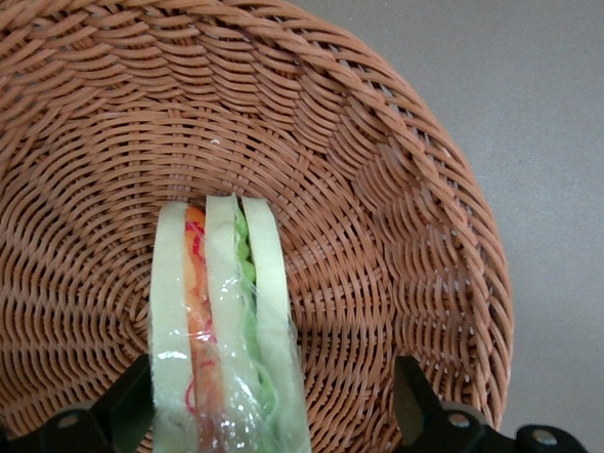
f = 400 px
Operator: Which one is more distant from the lens: the spot at (x=491, y=262) or the spot at (x=541, y=242)?
Robot: the spot at (x=541, y=242)
Operator: Estimate how far the spot at (x=289, y=431) lies from the sandwich at pixel (x=220, y=324) in the physical scene. (Unit: centimeters)
Robot: 4.5 cm
Operator: Find the depth of the sandwich at pixel (x=220, y=324). (Unit: centimeters)
Robot: 14.3 cm
Operator: Assess if the spot at (x=580, y=26) is at a larger distance from the camera than the spot at (x=284, y=275). Write 1 for yes and 0 for no.
Robot: 1
